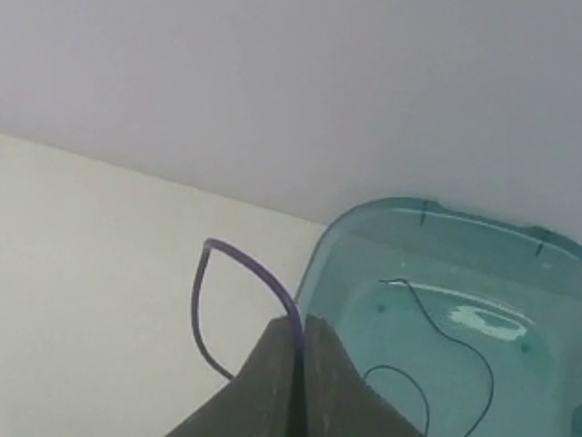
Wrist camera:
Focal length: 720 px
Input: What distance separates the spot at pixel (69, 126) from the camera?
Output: Somewhere near 27.9 inches.
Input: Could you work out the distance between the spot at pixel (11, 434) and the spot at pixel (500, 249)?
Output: It's about 16.9 inches.
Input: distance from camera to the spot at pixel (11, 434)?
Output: 22.5 inches from the camera.
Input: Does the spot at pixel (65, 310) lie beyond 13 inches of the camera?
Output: yes
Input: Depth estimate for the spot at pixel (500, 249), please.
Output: About 23.8 inches from the camera.
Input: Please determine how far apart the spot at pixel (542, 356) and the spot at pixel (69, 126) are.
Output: 19.3 inches or so.
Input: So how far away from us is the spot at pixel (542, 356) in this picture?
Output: The depth is 23.8 inches.
